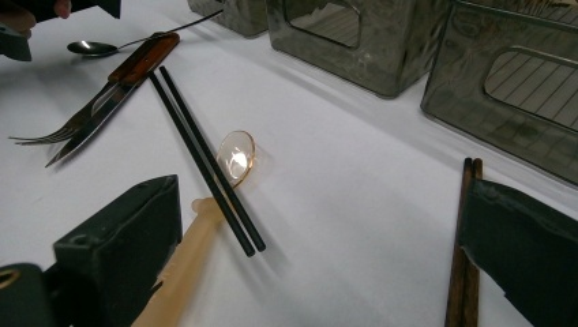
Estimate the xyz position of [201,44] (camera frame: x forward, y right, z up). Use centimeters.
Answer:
(33.3, -9.9, 13.5)

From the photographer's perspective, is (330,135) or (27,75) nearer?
(330,135)

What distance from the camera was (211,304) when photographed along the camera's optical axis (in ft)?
0.463

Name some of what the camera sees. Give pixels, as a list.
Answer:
- clear amber spoon (235, 157)

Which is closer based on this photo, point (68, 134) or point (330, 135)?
point (330, 135)

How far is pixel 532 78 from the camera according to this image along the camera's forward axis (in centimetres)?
22.4

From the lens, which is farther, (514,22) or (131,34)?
(131,34)

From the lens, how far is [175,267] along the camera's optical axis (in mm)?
143

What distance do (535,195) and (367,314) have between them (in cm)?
11.6

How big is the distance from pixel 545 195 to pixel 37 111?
398 mm

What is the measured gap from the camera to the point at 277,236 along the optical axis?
161 mm

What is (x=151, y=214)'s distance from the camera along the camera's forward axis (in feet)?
0.236

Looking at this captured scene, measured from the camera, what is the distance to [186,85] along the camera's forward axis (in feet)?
0.908

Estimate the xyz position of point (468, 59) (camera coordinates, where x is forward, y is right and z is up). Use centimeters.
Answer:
(16.7, 10.2, 5.9)

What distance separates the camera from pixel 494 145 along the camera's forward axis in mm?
184

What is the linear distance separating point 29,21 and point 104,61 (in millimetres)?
69

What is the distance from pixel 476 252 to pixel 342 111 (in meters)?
0.161

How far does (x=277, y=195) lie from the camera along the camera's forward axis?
18.0cm
